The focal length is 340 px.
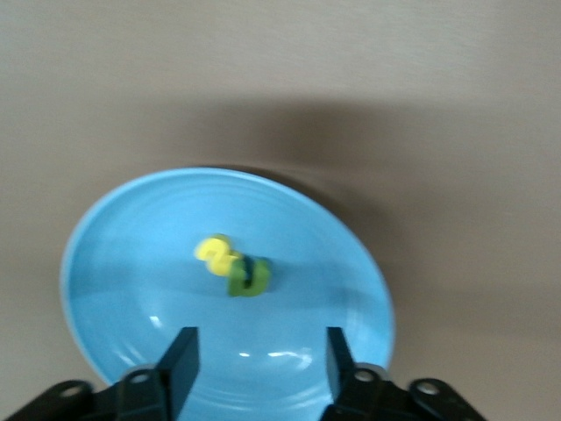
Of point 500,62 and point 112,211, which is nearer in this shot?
point 500,62

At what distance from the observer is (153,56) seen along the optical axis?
17.2cm

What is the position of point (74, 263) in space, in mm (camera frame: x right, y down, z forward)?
(-123, 29, 200)

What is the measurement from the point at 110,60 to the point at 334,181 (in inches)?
5.26

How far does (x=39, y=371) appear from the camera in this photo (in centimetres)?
27.1

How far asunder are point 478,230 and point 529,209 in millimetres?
27

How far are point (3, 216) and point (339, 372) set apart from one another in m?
0.233

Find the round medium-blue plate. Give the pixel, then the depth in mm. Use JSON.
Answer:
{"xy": [132, 307], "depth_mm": 223}

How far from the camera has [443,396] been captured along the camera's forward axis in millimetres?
100

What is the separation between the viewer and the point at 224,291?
0.701 feet

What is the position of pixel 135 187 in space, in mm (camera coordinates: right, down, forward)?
(-77, -14, 176)

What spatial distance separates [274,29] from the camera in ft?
0.530

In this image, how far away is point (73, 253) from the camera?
7.71 inches

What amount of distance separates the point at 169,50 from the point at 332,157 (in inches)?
3.91

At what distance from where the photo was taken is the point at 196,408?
0.241 metres

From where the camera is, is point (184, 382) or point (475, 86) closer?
point (184, 382)

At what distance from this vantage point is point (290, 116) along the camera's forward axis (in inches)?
6.90

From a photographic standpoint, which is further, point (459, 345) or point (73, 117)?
point (459, 345)
